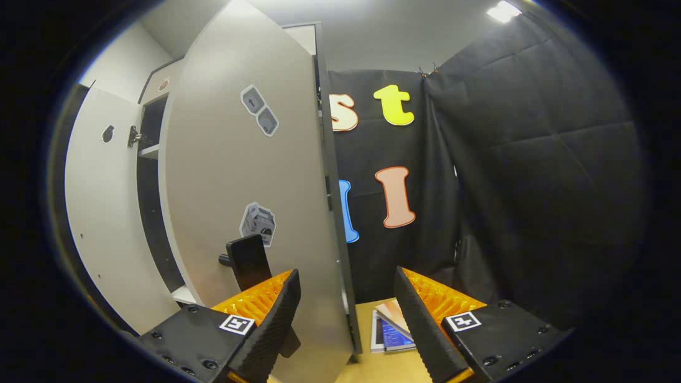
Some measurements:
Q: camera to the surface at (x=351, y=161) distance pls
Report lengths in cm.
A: 81.8 cm
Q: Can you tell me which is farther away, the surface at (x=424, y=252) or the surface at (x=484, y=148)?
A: the surface at (x=424, y=252)
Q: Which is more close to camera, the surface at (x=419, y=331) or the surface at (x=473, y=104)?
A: the surface at (x=419, y=331)
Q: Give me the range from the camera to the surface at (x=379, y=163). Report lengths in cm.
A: 84.1 cm
